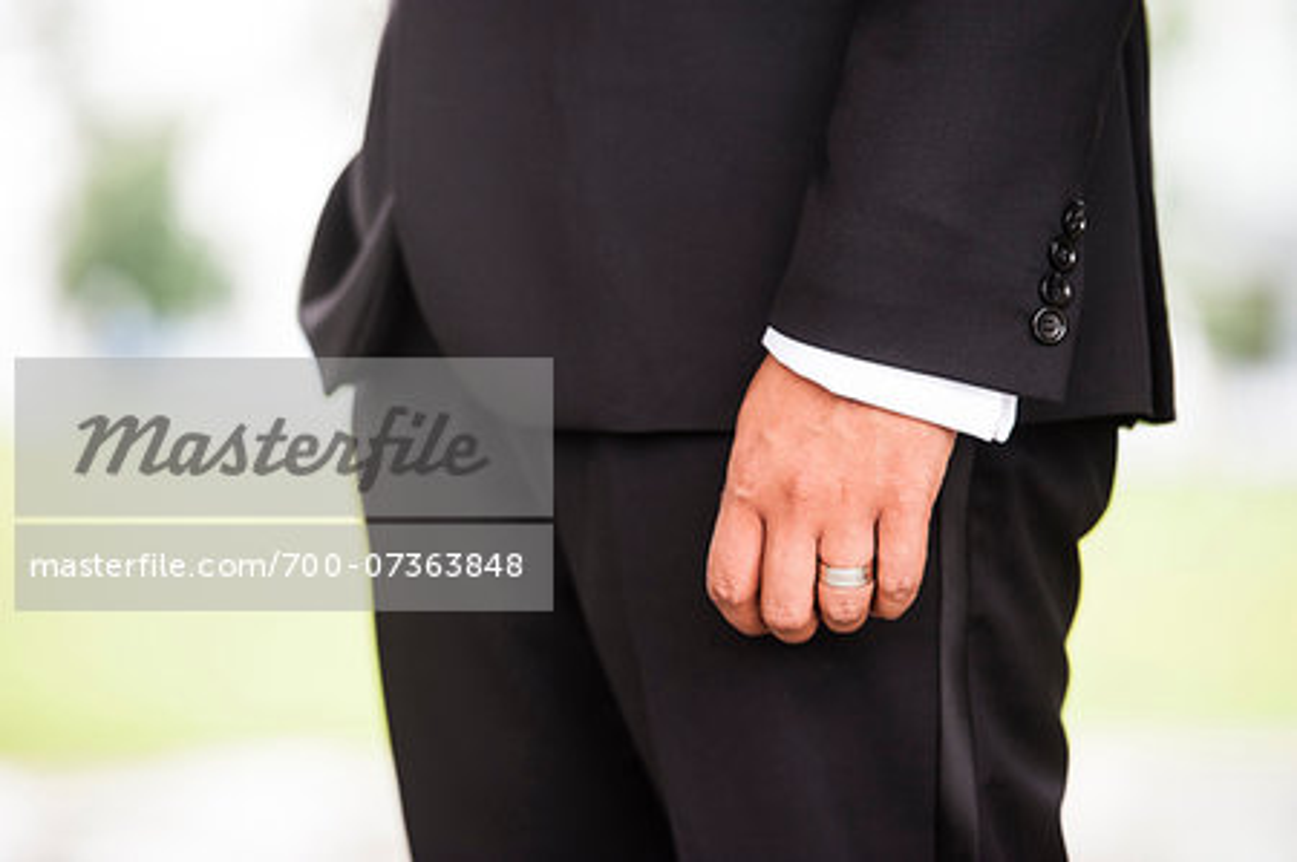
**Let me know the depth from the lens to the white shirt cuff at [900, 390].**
98.3 cm

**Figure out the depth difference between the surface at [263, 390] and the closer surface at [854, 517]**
39.1 cm

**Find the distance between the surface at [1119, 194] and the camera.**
105.5 cm

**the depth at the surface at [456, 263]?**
110.0 cm

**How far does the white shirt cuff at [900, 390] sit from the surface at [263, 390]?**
52.9 cm

